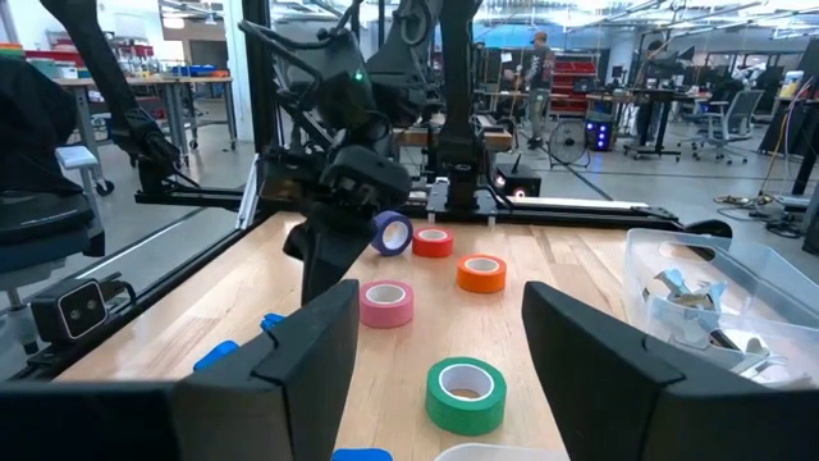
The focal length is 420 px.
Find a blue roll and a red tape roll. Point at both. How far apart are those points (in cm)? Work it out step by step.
Blue roll: pixel (393, 237), depth: about 60.6 cm
Red tape roll: pixel (433, 241), depth: about 59.7 cm
Offset in the image plane: about 5.7 cm
Depth offset = 60.6 - 59.7 = 0.9 cm
Distance = sqrt(offset in the image plane^2 + depth offset^2) = sqrt(5.7^2 + 0.9^2) = 5.8 cm
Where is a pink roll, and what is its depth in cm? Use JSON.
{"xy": [385, 295], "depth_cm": 46.0}
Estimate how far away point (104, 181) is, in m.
3.267
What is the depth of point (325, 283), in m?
0.342
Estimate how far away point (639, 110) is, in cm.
458.3
